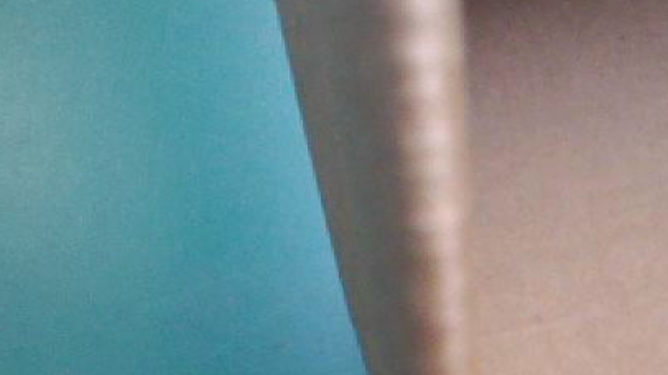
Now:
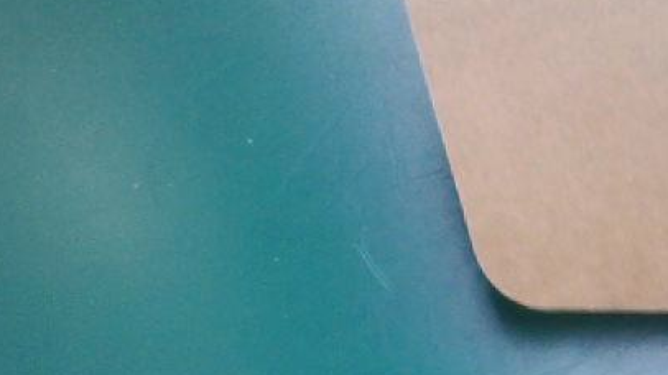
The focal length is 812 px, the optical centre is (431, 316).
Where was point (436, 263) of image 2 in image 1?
out of view
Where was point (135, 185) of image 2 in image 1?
out of view
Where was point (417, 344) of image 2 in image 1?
out of view
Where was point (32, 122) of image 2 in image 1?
out of view
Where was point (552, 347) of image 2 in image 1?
out of view
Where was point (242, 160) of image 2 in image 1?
out of view
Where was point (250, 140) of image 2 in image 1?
out of view
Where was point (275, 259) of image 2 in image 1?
out of view
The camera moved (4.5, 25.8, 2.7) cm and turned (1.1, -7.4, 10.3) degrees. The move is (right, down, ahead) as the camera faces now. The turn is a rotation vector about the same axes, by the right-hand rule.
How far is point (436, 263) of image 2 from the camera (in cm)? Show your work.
In image 1: out of view, so can't triangulate
Estimated depth ≈ 23.7 cm
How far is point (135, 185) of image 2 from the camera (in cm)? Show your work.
In image 1: out of view, so can't triangulate
Estimated depth ≈ 25.6 cm
